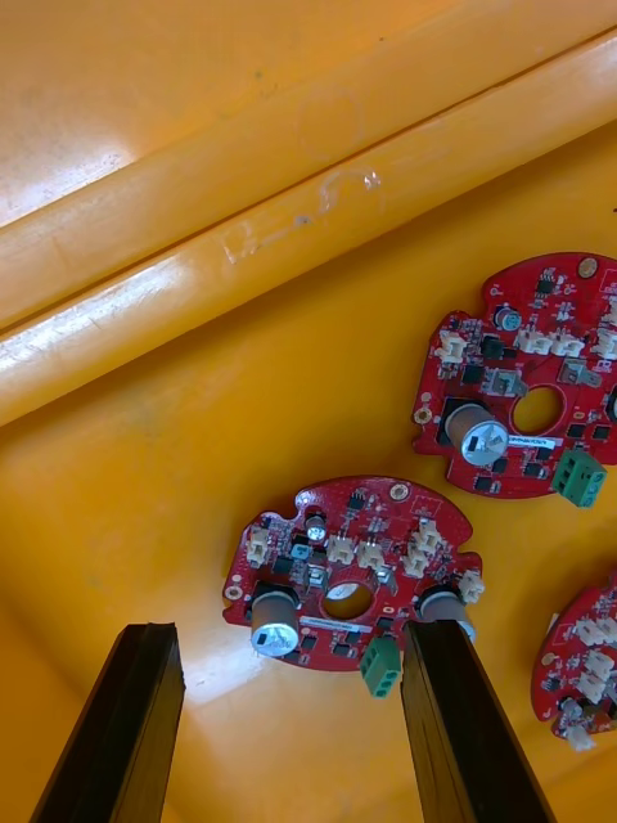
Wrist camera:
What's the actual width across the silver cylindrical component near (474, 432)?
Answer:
2.0 centimetres
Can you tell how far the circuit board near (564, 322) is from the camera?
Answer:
16.4 centimetres
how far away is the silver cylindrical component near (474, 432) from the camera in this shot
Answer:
15.9 centimetres
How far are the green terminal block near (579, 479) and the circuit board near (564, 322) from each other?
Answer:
5.8 centimetres
